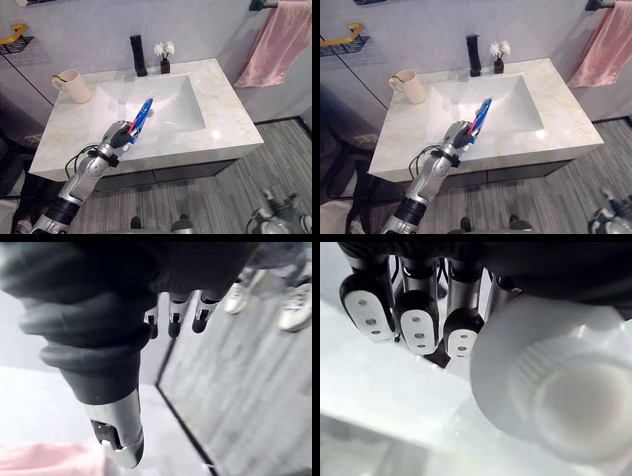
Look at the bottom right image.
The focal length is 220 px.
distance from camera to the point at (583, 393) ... 64 millimetres
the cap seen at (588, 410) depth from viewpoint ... 64 millimetres
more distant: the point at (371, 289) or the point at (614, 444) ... The point at (371, 289)
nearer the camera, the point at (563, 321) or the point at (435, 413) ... The point at (563, 321)
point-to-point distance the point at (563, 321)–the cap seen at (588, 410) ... 28 millimetres
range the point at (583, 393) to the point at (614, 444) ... 17 millimetres
